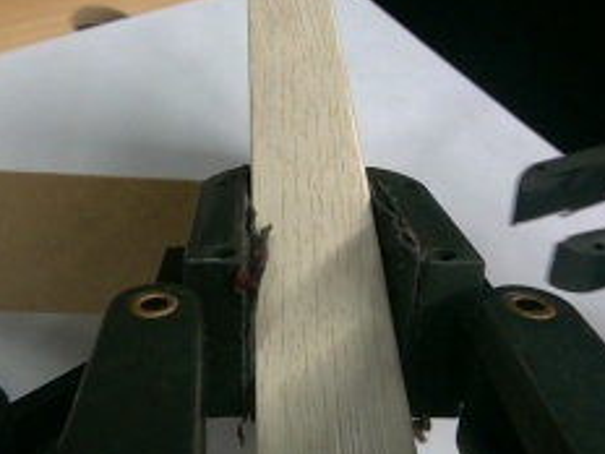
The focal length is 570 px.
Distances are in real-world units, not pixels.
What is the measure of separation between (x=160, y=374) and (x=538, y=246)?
0.412m

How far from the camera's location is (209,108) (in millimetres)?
369

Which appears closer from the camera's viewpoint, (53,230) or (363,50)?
(53,230)

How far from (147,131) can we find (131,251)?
12.1 centimetres

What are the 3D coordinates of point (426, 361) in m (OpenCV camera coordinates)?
(0.017, 0.019, 0.082)

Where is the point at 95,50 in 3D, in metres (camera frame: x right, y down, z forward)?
(-0.136, -0.116, 0.356)

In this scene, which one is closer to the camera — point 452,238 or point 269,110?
point 452,238

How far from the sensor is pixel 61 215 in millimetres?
228

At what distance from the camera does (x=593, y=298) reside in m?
0.420

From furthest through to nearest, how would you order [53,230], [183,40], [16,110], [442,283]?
[183,40] > [16,110] > [53,230] > [442,283]

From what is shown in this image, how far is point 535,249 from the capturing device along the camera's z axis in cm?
42.5

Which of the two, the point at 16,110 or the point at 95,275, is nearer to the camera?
the point at 95,275

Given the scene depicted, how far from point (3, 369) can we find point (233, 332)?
191mm

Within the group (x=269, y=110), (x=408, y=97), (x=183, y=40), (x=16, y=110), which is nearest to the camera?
(x=269, y=110)

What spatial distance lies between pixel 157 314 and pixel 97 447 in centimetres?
2.1

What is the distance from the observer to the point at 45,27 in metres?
0.377

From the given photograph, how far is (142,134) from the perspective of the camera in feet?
1.089

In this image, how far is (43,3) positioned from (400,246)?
1.320 ft

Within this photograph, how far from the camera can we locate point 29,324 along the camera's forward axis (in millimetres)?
242

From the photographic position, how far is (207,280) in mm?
77

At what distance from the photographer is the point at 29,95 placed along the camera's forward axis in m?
0.313

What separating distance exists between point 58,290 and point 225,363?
0.602ft

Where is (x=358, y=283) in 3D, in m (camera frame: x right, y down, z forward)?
(0.008, 0.008, 0.088)
